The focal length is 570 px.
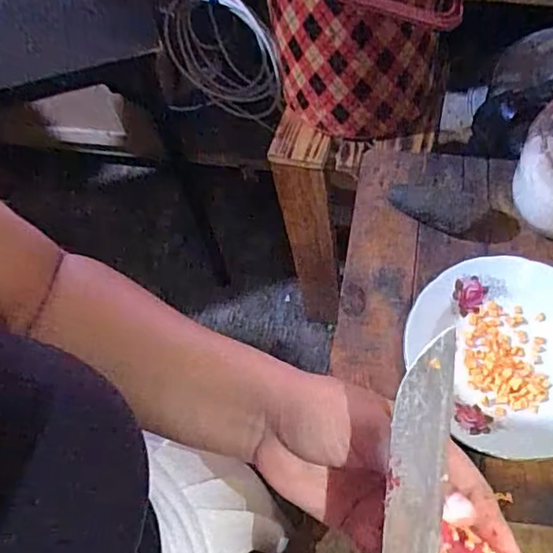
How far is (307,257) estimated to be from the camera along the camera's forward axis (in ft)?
3.878

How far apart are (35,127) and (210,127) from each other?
466 mm

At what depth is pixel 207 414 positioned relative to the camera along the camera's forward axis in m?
0.310

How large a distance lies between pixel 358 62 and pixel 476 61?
0.627m

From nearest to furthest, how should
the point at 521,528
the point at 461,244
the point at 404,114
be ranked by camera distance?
the point at 521,528 < the point at 461,244 < the point at 404,114

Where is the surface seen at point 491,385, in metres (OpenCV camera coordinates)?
(0.230, 0.116, 0.565)

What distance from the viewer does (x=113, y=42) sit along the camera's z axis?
1308 mm

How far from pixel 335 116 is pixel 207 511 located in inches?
26.49

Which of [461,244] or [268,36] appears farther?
[268,36]

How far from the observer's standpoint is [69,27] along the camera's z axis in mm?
1298

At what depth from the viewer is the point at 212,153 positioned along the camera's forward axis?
159.0cm

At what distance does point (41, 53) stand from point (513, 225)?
1.098 meters

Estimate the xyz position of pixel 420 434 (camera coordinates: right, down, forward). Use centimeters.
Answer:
(5.6, 6.1, 20.9)

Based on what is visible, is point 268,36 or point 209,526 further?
point 268,36

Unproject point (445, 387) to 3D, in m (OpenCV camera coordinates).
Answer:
(0.066, 0.043, 0.211)

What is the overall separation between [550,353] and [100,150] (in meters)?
1.389

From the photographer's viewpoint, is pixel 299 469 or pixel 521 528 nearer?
pixel 299 469

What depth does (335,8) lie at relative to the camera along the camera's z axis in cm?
76.1

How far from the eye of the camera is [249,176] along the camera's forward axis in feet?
5.238

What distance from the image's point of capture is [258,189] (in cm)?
162.3

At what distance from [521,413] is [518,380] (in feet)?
0.116

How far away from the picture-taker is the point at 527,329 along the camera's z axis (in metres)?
0.595

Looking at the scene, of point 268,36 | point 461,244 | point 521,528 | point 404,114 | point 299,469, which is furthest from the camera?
point 268,36
